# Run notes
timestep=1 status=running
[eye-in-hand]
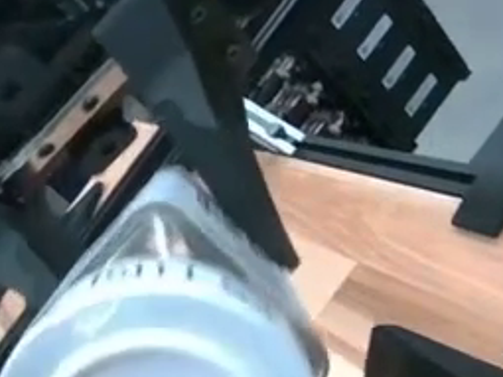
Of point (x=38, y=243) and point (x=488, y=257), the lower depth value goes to point (x=38, y=243).
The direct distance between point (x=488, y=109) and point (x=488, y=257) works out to 1483 millimetres.
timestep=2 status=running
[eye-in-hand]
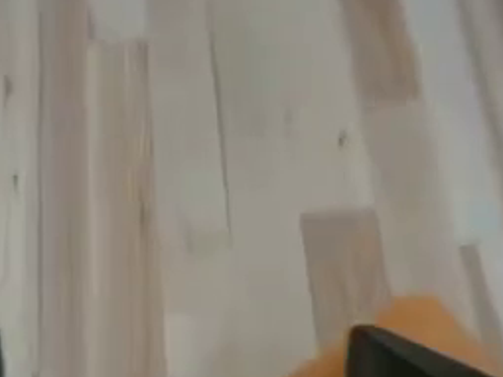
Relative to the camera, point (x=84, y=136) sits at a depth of 423 millimetres.
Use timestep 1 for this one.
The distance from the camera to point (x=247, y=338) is 83 millimetres.
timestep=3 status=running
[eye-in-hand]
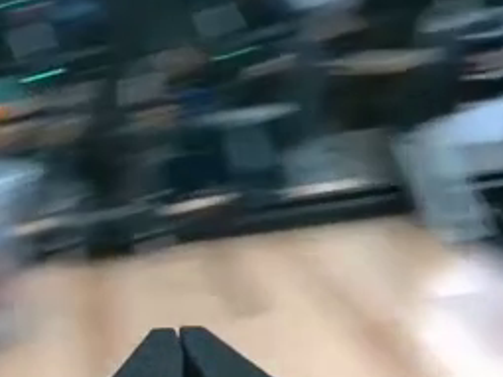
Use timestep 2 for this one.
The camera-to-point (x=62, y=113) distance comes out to 431 millimetres.
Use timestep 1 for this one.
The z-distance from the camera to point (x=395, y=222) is 392 millimetres.
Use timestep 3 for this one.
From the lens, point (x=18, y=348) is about 510 millimetres away.
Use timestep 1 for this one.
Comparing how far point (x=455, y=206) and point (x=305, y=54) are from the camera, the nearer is point (x=455, y=206).
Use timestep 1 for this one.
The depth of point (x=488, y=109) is 1732 millimetres.
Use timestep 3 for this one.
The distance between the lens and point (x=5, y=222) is 519 millimetres.
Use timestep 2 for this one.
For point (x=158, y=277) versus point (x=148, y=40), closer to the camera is point (x=158, y=277).
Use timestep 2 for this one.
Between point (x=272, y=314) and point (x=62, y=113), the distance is 197 millimetres.
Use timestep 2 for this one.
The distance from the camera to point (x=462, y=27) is 467 millimetres.
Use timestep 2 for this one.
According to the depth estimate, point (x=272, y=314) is 377 millimetres from the camera.
